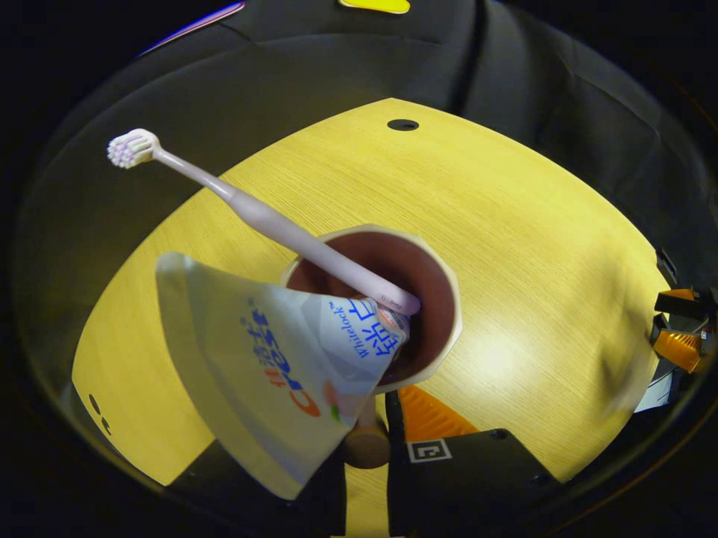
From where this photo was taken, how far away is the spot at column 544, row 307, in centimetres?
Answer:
Roughly 17.8 centimetres.
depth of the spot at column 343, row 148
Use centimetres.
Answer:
The spot at column 343, row 148 sits about 31.1 centimetres away.
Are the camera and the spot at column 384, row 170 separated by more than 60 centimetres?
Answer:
no
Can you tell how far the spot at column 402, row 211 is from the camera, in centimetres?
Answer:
The camera is 24.4 centimetres from the spot at column 402, row 211.
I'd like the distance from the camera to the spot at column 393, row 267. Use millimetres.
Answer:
Looks like 118 millimetres.
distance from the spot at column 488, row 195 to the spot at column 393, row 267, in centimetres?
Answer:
My estimate is 21.4 centimetres.
